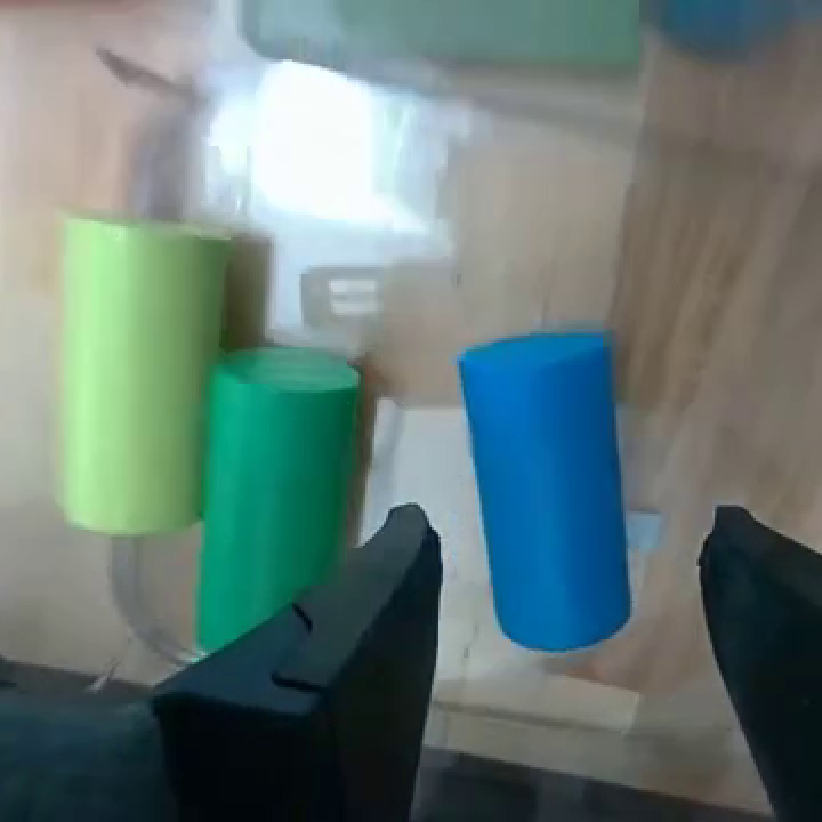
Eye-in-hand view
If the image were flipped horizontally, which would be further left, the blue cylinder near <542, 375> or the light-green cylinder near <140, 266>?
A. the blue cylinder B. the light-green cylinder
A
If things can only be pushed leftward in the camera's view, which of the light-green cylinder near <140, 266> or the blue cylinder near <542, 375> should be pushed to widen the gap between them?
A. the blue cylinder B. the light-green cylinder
B
